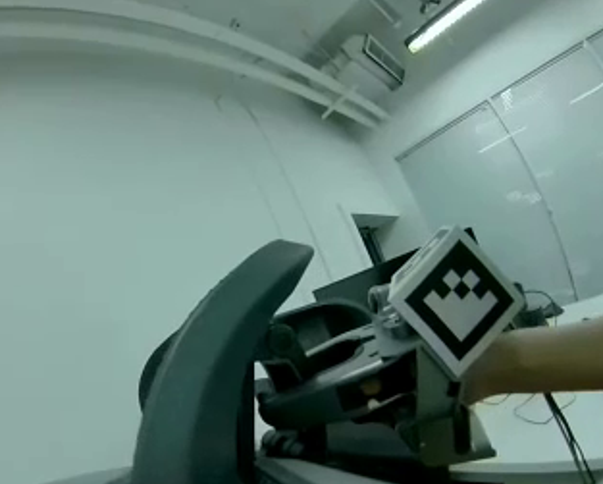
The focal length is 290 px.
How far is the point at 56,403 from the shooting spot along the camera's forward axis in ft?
1.987

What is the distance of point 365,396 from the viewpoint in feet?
0.599

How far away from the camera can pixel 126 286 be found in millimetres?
991

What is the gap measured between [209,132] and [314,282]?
1194 millimetres

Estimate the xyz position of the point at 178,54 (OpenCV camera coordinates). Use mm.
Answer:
(-711, -1287, 1742)

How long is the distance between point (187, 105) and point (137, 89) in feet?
1.165

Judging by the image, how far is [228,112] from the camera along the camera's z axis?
215.7 cm

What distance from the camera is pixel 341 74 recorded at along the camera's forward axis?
3.199 meters

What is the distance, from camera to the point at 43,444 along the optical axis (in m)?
0.508

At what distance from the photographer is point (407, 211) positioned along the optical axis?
3.623 meters

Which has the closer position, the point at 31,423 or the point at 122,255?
the point at 31,423

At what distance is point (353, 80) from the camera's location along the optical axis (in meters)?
3.356

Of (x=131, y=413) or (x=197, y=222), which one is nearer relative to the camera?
(x=131, y=413)

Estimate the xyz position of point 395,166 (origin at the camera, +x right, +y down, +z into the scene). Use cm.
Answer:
(114.6, -91.1, 372.2)

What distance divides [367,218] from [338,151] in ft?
2.576

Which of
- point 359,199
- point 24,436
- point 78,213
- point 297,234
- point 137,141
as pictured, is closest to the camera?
point 24,436

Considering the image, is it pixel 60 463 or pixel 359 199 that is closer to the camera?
pixel 60 463

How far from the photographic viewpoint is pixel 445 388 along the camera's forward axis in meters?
0.166

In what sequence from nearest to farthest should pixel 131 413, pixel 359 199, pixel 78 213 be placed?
pixel 131 413 < pixel 78 213 < pixel 359 199

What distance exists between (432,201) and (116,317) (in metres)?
3.444

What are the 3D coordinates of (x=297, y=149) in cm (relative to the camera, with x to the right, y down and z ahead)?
(-1.3, -79.8, 261.3)

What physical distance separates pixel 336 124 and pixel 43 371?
3.862 meters

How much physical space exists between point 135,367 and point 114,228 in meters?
0.604
